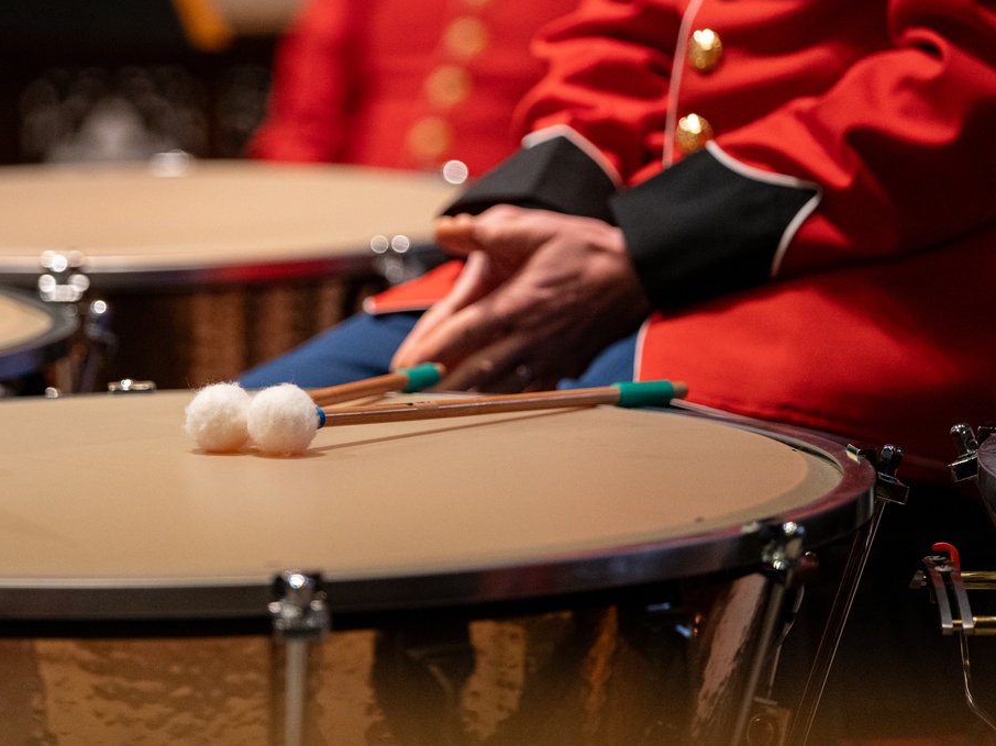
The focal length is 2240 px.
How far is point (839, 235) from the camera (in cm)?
143.4
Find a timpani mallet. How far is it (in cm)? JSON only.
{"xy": [303, 416], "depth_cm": 123.2}
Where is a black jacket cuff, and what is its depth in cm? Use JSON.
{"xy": [705, 230], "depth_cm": 148.2}
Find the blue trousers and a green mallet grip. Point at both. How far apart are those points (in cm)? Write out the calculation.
Blue trousers: pixel (378, 349), depth ≈ 164.1 cm
Green mallet grip: pixel (648, 392), depth ≈ 137.1 cm
Offset across the image ≈ 17.4 cm
Depth offset = 164.1 - 137.1 = 27.0 cm
Straight-line distance = sqrt(offset across the image^2 + depth offset^2) = sqrt(17.4^2 + 27.0^2) = 32.1 cm
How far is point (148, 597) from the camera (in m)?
1.069
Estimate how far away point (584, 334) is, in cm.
155.1
